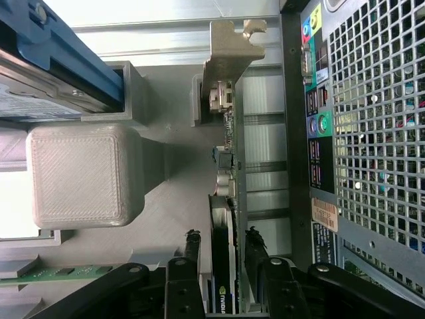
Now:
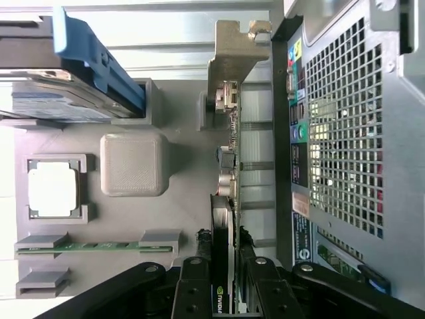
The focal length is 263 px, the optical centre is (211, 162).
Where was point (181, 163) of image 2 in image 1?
[174, 167]
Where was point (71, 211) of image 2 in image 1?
[40, 230]
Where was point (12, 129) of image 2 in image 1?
out of view
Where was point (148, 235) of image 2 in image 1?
[137, 255]
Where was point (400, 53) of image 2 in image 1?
out of view
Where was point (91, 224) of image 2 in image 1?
[66, 245]
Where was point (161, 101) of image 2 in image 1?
[146, 91]
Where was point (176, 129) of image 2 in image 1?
[167, 126]
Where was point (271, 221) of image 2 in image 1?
[285, 233]
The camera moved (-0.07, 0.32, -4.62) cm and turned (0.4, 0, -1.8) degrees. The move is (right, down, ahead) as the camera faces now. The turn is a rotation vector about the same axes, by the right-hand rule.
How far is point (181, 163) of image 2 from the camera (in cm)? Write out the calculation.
In image 1: (174, 167)
Lens distortion: small
With the camera's turn undone = (174, 167) rotated by (-0.4, 0, 1.8) degrees = (174, 168)
Parallax in x = 174 − 181 = -7 px, too small to triangulate
Depth by eye ≈ 25.7 cm
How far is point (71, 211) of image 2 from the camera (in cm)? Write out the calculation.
In image 1: (40, 230)
Lens distortion: small
With the camera's turn undone = (40, 230) rotated by (-0.4, 0, 1.8) degrees = (38, 227)
Parallax in x = 38 − 71 = -33 px
Pixels from centre = 38 − 211 = -173 px
Depth = (focal length × move right − pixels from centre × move ahead) ÷ parallax = (263 × (-0.07) − (-173) × (-4.62)) ÷ (-33) = (-18.41 − 799.26) ÷ (-33) = -817.67 ÷ (-33) = 24.8 cm
